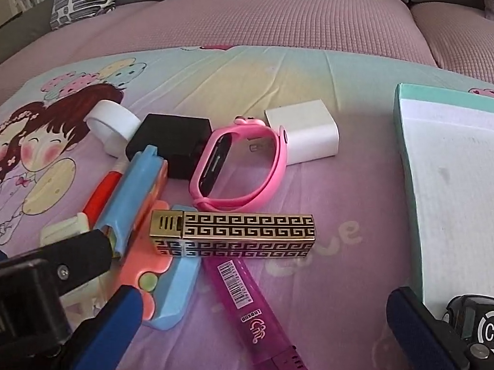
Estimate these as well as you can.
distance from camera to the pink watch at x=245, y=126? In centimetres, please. Depth: 17.1 centimetres.
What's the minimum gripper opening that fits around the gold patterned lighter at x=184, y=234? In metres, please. roughly 0.021 metres
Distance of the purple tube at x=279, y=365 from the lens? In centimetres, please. 11.1 centimetres from the camera.
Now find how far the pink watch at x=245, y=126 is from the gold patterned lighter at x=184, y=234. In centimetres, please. My estimate is 7.7 centimetres.
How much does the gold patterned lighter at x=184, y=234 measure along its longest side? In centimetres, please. About 7.8 centimetres, I think.
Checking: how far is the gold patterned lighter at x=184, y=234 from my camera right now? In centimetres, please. 13.0 centimetres.
